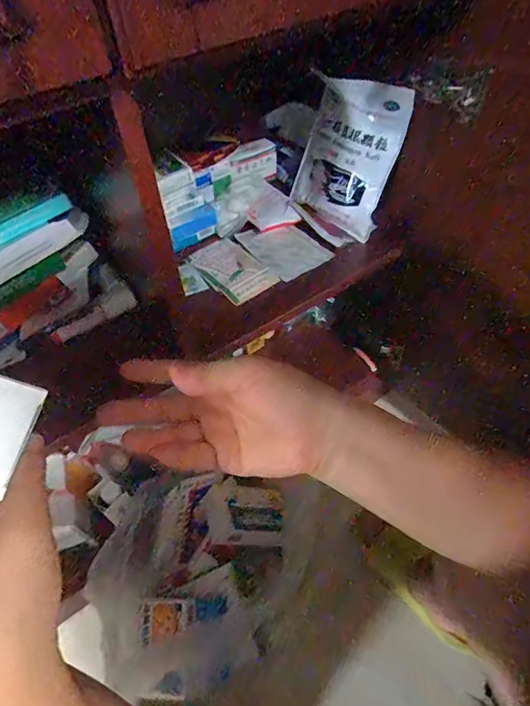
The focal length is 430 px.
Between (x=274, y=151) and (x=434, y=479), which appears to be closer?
(x=434, y=479)

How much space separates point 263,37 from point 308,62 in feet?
0.306

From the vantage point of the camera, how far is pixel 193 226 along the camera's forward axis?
0.676m

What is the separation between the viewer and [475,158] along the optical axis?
21.97 inches

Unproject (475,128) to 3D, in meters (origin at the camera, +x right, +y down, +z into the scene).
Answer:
(0.254, -0.271, 0.521)

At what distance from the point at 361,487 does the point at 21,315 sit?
47.8 cm

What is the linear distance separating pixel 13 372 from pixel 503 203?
2.230 feet

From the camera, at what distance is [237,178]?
762mm

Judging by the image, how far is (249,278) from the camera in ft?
2.083

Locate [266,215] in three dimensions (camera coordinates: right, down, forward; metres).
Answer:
(0.003, -0.230, 0.724)

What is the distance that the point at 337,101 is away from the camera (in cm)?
64.2

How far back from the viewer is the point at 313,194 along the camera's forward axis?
0.724 metres

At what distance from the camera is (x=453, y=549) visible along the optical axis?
0.297 meters

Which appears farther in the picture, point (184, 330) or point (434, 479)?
point (184, 330)

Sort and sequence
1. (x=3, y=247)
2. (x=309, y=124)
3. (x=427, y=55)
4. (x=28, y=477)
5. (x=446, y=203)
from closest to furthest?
(x=28, y=477) < (x=427, y=55) < (x=3, y=247) < (x=446, y=203) < (x=309, y=124)

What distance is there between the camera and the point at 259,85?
2.370 ft

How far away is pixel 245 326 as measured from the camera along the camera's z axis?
62.0 cm

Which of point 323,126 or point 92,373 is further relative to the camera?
point 323,126

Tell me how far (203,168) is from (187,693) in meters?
0.792

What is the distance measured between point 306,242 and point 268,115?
0.267 m

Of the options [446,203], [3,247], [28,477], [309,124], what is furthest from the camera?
[309,124]

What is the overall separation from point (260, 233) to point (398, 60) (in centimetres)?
29.0

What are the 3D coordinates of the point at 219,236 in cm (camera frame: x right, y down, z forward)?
(-7.4, -19.0, 70.2)
